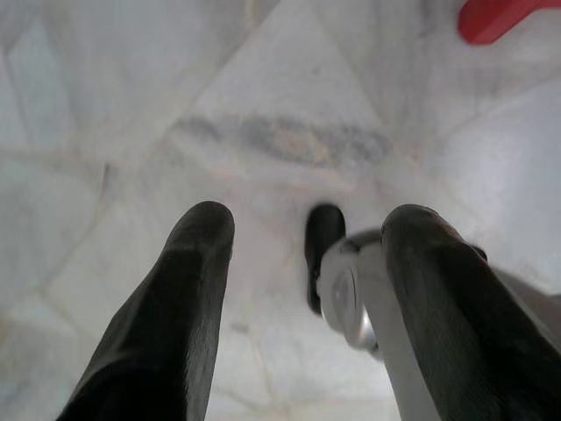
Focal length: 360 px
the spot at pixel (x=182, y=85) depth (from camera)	62.8 centimetres
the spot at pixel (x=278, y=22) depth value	61.5 centimetres
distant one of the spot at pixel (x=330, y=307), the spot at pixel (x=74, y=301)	the spot at pixel (x=74, y=301)
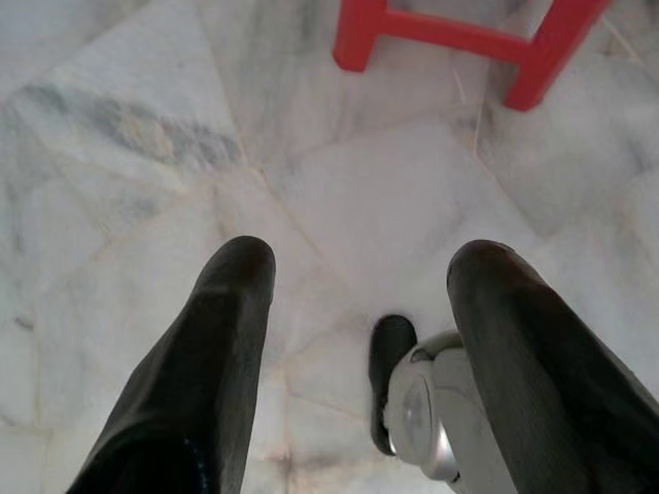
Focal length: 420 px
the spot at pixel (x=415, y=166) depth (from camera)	64.9 centimetres
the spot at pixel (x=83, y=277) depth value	63.8 centimetres
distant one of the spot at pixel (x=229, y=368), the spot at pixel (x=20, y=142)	the spot at pixel (x=20, y=142)
